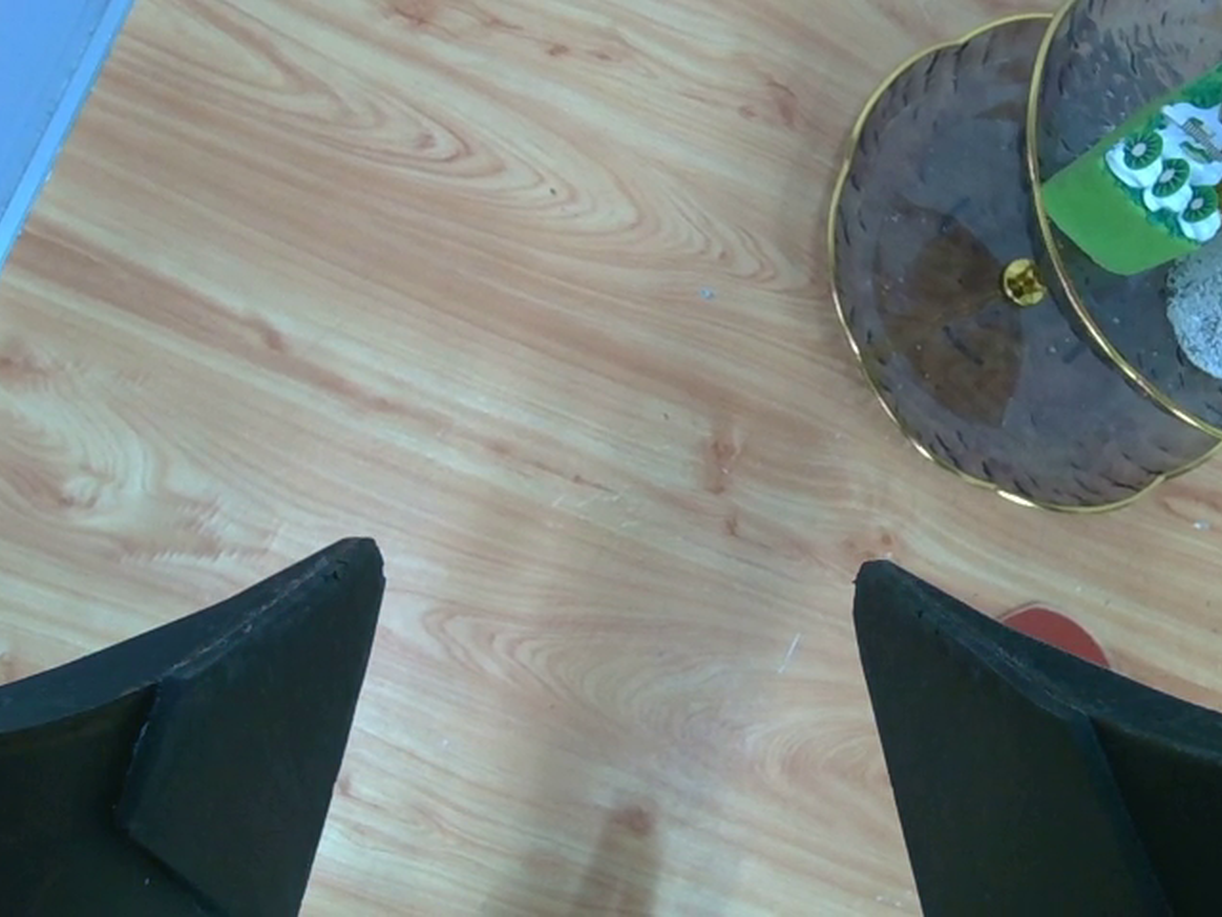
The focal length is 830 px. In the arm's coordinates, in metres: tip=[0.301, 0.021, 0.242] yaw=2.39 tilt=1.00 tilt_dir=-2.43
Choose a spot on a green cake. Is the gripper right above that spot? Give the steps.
Green cake: at (1131, 201)
Spot straight below the gripper: (539, 564)
Gap right in the image: about 0.182 m
Gap up in the image: about 0.122 m
Image right, in the arm's axes = (cos(yaw), sin(yaw)) = (cos(2.39), sin(2.39)) = (-0.731, 0.683)
Image up, in the arm's axes = (-sin(yaw), cos(yaw)) = (-0.683, -0.731)
Move = gap right * image right + gap up * image up = 0.182 * (-0.731, 0.683) + 0.122 * (-0.683, -0.731) = (-0.216, 0.035) m
New position = tip + move = (0.301, 0.021) + (-0.216, 0.035) = (0.085, 0.056) m
Length of the move = sqrt((-0.216)^2 + 0.035^2) = 0.219 m
Lined up (within 0.02 m)? 0.219 >= 0.02, so no
